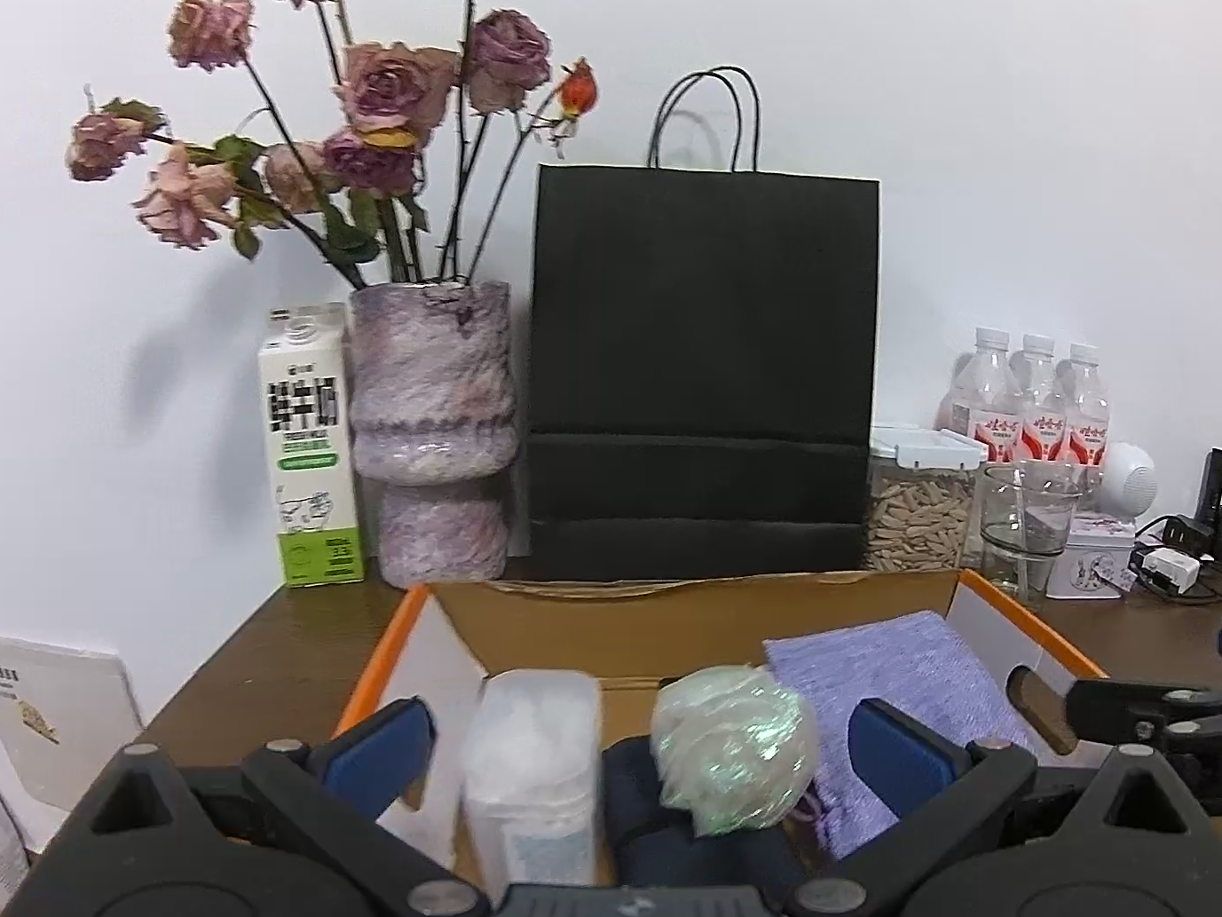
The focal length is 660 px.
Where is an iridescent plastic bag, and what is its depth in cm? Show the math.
Pixel: (730, 738)
Opposite edges: (655, 760), (817, 736)
Apparent span = sqrt((817 - 655)^2 + (760 - 736)^2) = 164 px
Physical span ≈ 5.7 cm
Depth = focal length * physical span / apparent span = 660 * 5.7 / 164 = 22.9 cm
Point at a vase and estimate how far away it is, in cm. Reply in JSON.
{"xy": [434, 397], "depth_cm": 44.6}
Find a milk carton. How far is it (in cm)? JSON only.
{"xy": [301, 357], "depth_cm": 46.0}
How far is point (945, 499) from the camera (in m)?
0.50
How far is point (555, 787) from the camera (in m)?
0.20
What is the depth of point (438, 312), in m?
0.43
